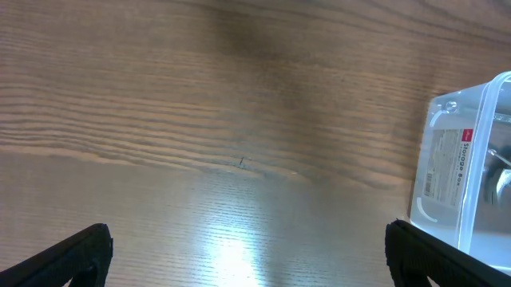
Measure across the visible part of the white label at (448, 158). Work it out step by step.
Physical size ~ 7.8 cm
Opposite edges: (441, 202), (454, 129)
Size in pixels = sqrt((454 - 441)**2 + (202 - 129)**2) = 74 px
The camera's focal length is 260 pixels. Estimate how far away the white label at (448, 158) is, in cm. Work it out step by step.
Depth = focal length * physical size / size in pixels = 260 * 7.8 / 74 = 27.4 cm
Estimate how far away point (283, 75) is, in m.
0.314
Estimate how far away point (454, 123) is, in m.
0.269
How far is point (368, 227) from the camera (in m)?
0.327
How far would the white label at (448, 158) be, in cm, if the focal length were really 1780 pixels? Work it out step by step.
Depth = focal length * physical size / size in pixels = 1780 * 7.8 / 74 = 187.6 cm
